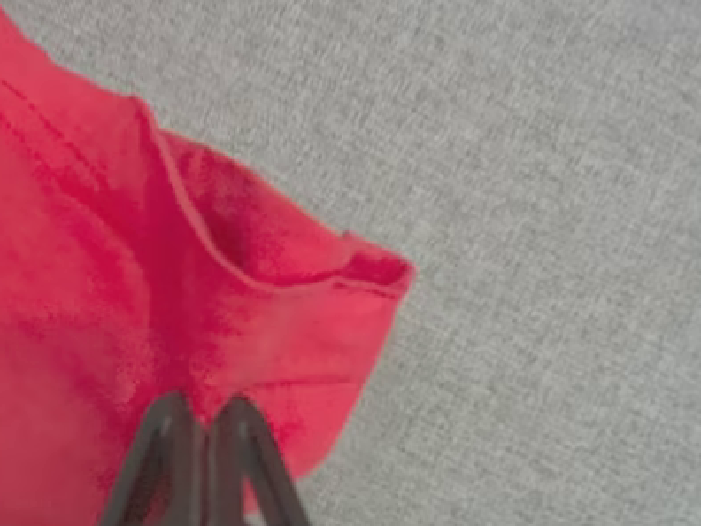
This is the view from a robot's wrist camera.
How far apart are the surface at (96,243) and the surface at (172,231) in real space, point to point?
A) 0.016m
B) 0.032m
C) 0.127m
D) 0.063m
A)
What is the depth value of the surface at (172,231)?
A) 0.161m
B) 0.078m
A)
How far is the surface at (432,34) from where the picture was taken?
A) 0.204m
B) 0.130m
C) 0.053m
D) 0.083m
A)
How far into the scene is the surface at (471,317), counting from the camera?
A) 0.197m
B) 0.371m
A)
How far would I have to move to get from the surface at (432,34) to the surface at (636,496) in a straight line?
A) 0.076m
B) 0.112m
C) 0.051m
B)
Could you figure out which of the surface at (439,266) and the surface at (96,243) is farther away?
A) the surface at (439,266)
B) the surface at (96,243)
A)
